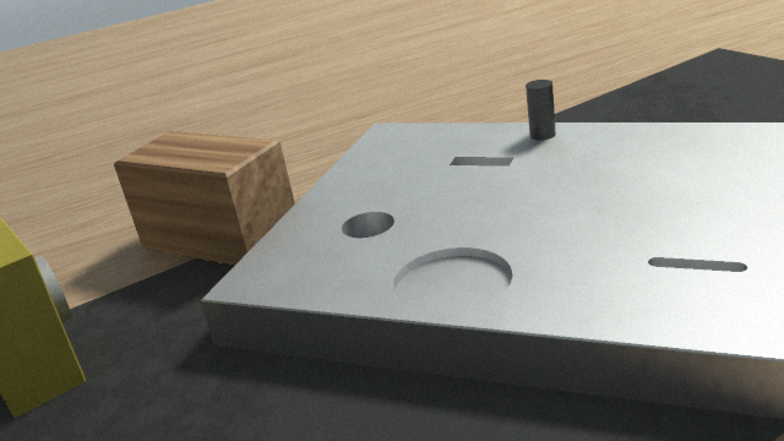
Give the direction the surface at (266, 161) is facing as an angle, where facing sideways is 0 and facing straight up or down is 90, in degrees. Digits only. 0
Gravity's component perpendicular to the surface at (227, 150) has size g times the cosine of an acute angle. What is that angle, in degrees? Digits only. 0
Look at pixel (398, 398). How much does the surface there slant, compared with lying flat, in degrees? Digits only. 0
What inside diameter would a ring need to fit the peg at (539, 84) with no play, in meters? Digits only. 0.011
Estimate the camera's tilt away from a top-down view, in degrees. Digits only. 62
